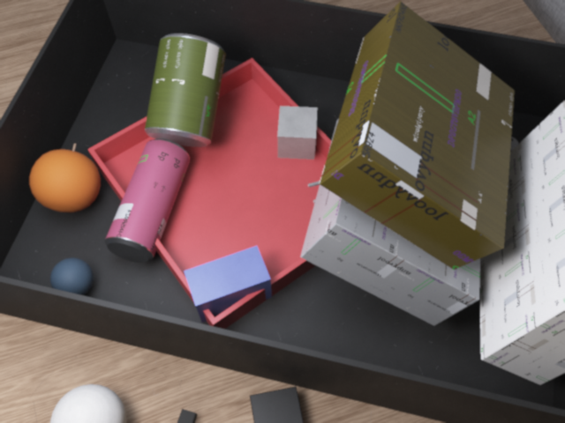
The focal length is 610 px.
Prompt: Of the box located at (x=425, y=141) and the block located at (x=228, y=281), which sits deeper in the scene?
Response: block

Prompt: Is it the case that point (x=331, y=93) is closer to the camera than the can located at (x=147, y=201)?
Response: no

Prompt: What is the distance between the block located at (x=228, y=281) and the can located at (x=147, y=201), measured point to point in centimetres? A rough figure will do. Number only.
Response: 13

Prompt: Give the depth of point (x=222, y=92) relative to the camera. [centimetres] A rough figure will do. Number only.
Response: 77

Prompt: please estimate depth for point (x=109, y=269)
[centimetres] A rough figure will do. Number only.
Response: 67

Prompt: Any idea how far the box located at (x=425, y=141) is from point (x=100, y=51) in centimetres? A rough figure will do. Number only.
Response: 48

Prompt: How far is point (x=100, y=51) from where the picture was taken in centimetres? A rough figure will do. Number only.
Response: 79

